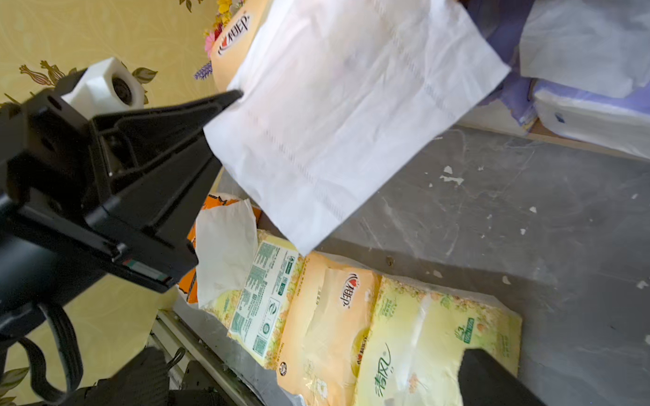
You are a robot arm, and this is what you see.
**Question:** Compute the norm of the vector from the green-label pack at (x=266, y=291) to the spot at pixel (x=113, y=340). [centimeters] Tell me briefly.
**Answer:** Around 46.8 cm, point to point.

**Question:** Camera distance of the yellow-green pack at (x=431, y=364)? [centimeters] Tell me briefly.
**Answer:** Depth: 22.2 cm.

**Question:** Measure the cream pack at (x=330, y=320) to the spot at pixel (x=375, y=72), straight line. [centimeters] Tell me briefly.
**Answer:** Around 21.4 cm.

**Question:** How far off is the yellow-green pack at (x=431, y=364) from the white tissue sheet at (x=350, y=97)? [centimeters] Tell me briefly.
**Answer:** Close to 17.7 cm.

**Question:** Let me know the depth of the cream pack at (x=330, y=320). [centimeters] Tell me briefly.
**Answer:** Close to 28.4 cm.

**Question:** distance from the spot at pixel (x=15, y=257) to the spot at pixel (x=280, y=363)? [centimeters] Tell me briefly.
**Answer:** 23.9 cm or so.

